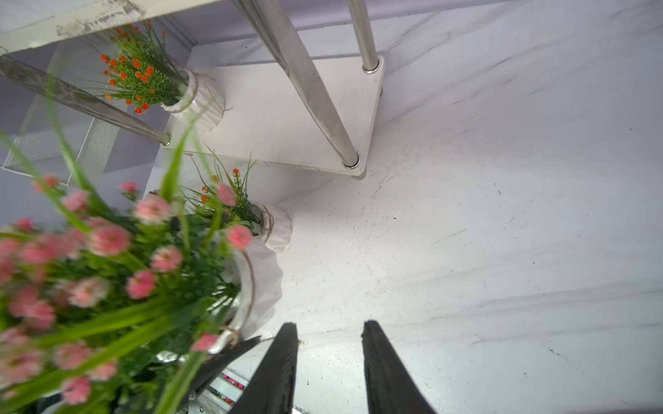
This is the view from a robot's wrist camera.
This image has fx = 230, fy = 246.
(1) Give me the range from the camera to the spot at (383, 323).
Solution: 0.364 metres.
(2) Depth reading at the orange plant located at (143, 79)? Write "None" for anything that's not in the picture.
Solution: 0.351 metres or so.
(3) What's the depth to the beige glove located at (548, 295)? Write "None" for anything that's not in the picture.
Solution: None
